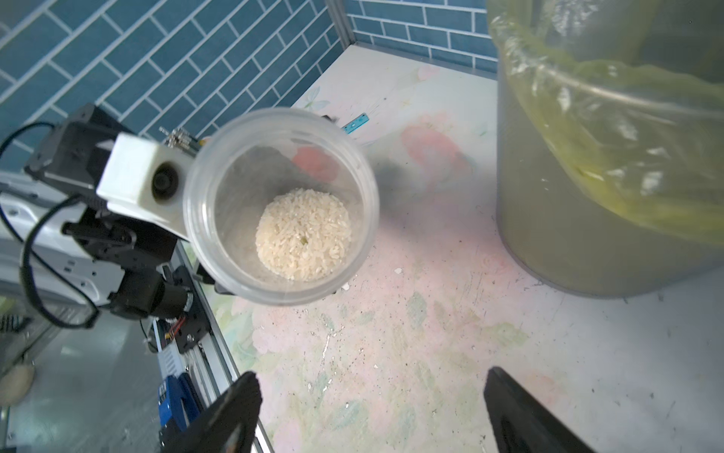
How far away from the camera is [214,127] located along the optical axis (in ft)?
2.254

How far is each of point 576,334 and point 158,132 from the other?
2.916 ft

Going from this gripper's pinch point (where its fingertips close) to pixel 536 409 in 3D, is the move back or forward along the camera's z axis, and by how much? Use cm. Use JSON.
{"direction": "back", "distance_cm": 2.2}

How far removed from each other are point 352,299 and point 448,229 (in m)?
0.191

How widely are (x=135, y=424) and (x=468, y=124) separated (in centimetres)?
80.9

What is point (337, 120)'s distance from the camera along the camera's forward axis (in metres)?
0.639

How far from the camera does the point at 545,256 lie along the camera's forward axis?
0.916 feet

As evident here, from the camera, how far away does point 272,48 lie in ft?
2.227

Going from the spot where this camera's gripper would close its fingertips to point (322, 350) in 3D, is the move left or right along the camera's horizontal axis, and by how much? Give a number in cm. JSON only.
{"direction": "left", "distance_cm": 6.9}

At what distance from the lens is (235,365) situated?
0.444 m

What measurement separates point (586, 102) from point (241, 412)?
0.586 feet

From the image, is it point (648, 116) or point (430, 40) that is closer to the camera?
point (648, 116)

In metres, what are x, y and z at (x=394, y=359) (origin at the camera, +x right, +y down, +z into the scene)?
(0.042, 0.165, 0.363)

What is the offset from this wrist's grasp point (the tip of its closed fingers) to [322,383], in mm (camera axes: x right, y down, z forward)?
(-64, 157, 288)

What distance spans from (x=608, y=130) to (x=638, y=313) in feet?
1.016

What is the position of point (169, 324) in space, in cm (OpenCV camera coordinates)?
(-40.9, 17.3, 53.0)

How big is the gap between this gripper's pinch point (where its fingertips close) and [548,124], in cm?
14.5

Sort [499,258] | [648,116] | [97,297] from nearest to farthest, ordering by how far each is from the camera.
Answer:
1. [648,116]
2. [499,258]
3. [97,297]

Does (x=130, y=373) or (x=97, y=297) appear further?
(x=130, y=373)

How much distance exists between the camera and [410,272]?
16.08 inches

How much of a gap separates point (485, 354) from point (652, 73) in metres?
0.303

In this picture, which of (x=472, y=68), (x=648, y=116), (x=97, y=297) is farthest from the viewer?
(x=472, y=68)

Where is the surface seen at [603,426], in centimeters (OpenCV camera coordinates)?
(25.2, 18.9, 26.8)

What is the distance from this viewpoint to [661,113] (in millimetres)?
99

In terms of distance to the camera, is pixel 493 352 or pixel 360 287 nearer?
pixel 493 352

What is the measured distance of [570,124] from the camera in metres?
0.120

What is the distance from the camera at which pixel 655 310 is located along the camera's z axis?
29.2cm
